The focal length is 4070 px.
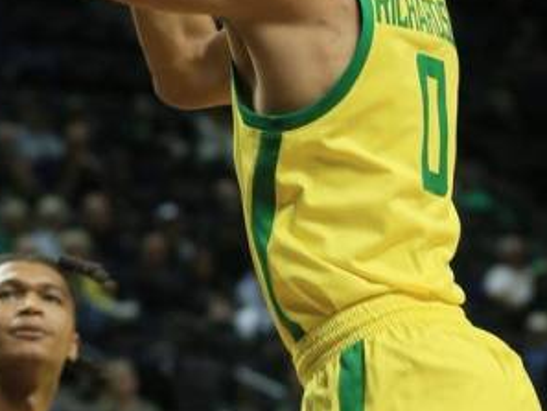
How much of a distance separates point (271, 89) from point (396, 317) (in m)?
0.41

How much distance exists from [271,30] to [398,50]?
26 centimetres

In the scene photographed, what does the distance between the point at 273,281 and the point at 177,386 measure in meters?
15.0

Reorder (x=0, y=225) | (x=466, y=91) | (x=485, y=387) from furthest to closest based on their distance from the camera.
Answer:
1. (x=466, y=91)
2. (x=0, y=225)
3. (x=485, y=387)

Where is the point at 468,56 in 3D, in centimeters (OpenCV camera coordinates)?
(175, -134, 3659)

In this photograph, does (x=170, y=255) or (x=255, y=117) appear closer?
(x=255, y=117)

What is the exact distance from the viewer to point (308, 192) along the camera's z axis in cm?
634

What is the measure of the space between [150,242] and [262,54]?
17931mm

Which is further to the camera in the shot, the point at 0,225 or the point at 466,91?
the point at 466,91

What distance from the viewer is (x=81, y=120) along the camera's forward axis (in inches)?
1105

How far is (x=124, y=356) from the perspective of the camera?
861 inches

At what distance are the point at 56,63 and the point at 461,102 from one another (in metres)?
4.81

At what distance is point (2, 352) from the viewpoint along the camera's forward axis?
9.83m

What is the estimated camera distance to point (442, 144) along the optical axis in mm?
6629

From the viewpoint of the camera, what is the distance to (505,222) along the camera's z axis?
31.1 metres

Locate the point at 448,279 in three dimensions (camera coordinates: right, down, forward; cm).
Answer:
(28, 12, 657)

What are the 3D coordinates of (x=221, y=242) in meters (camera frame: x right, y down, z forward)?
(-0.33, 0.23, 25.92)

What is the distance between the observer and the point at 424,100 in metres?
6.54

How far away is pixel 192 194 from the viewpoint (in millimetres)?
27310

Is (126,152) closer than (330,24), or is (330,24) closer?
(330,24)

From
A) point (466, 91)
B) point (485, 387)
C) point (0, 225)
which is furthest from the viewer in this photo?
point (466, 91)

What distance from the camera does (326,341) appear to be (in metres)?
6.38

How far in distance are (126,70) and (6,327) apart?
21754 mm
